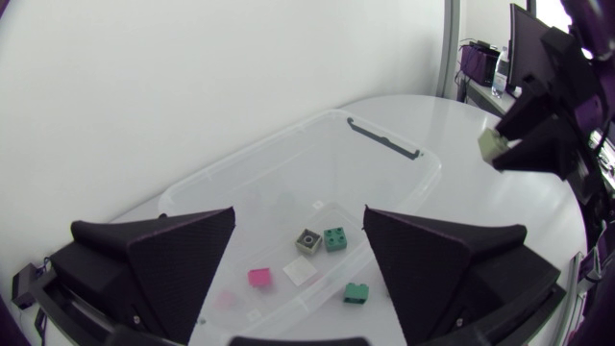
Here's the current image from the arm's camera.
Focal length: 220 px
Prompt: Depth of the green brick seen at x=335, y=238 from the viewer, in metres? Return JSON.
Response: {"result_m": 0.317}

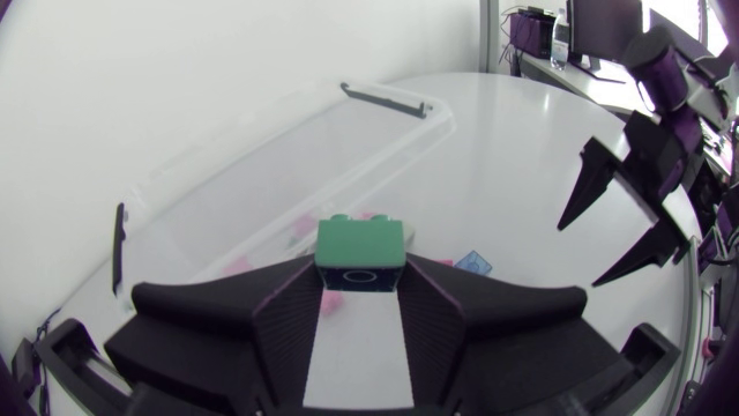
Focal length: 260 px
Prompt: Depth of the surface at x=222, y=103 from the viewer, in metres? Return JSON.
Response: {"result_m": 0.459}

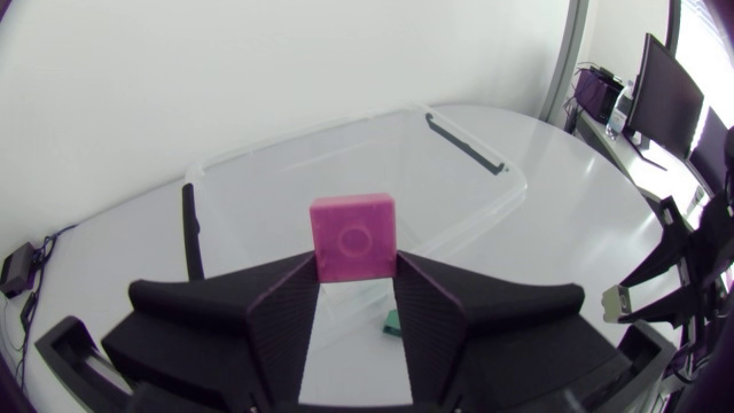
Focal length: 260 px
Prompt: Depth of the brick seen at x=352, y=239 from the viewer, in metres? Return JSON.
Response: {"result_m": 0.097}

